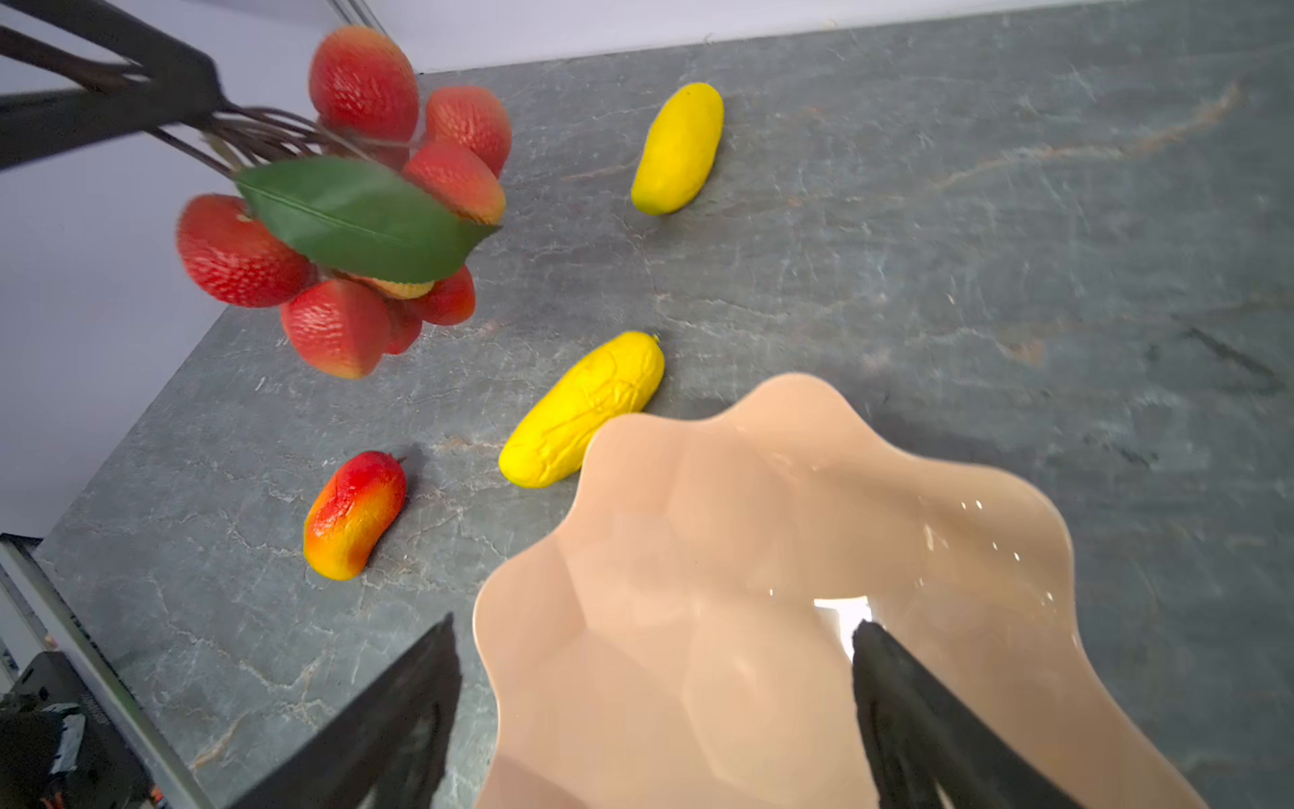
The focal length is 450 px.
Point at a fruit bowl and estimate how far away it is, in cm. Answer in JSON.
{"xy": [662, 652], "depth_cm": 23.5}
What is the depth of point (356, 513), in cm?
30.5
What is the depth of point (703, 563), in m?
0.245
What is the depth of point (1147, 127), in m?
0.289
